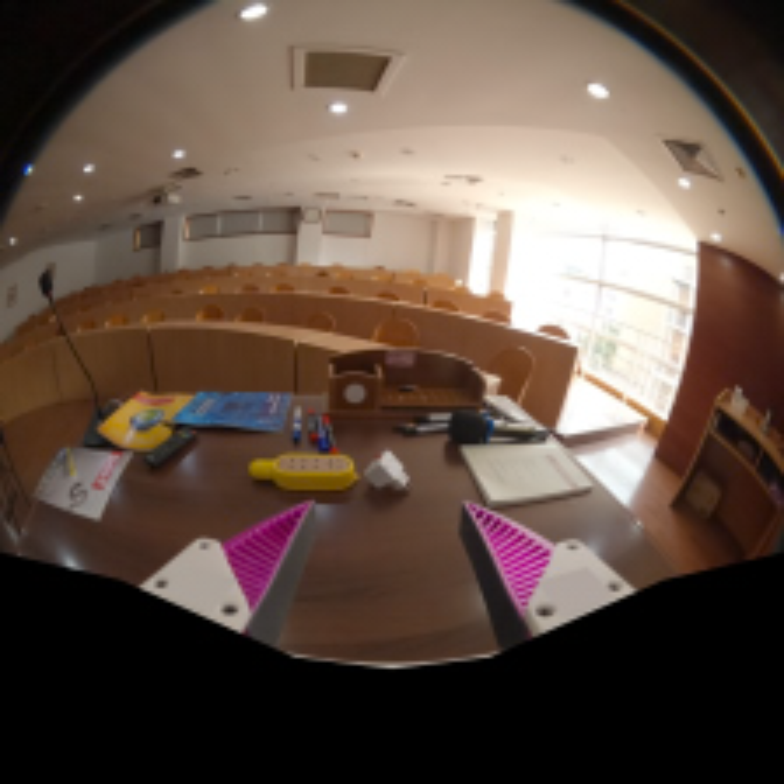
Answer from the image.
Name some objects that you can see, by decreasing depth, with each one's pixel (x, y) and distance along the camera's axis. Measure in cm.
1. wooden chair: [211, 313], 298.2 cm
2. wooden chair: [250, 313], 297.5 cm
3. wooden chair: [397, 330], 277.2 cm
4. wooden chair: [320, 320], 270.0 cm
5. wooden chair: [512, 365], 215.0 cm
6. wooden desk organizer: [379, 383], 72.6 cm
7. blue book: [264, 411], 70.8 cm
8. black microphone: [467, 425], 65.6 cm
9. white notebook: [502, 474], 55.6 cm
10. yellow book: [141, 425], 54.3 cm
11. black remote control: [159, 456], 44.4 cm

